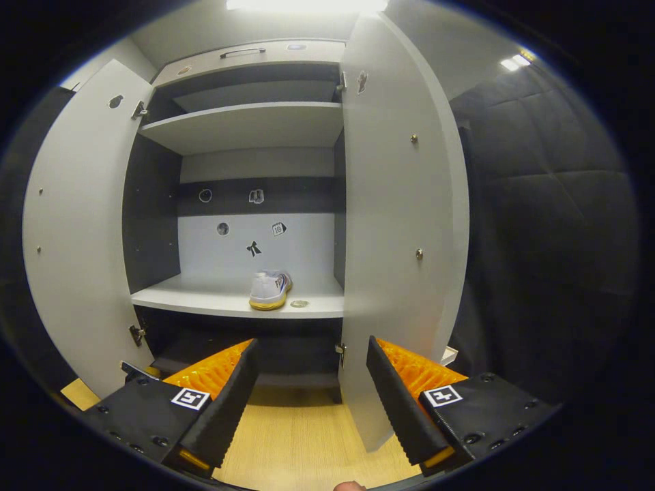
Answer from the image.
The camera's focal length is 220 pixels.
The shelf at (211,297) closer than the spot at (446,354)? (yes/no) Yes.
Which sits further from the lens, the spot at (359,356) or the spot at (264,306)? The spot at (264,306).
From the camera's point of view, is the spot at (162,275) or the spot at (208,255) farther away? The spot at (208,255).
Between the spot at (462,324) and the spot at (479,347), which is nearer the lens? The spot at (479,347).
